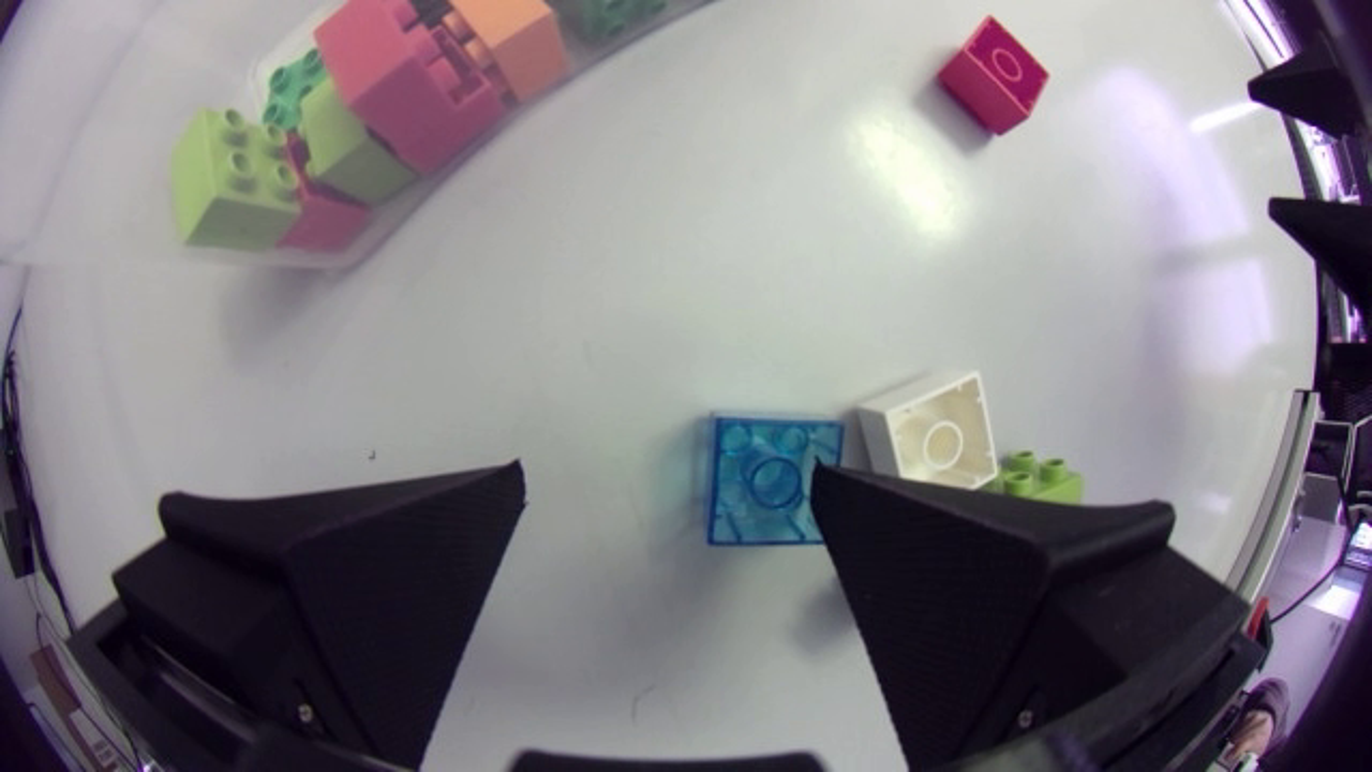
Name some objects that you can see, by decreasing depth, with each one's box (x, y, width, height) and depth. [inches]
1. blue toy block: [707, 414, 138, 131], 4.8 in
2. pink toy block: [939, 17, 109, 118], 4.6 in
3. white toy block: [857, 371, 142, 118], 4.4 in
4. green toy block: [984, 450, 101, 54], 4.4 in
5. pink toy block: [392, 28, 114, 146], 4.4 in
6. pink toy block: [277, 135, 92, 116], 4.1 in
7. orange toy block: [444, 0, 124, 101], 4.0 in
8. green toy block: [298, 77, 118, 129], 3.5 in
9. red toy block: [315, 0, 189, 172], 3.0 in

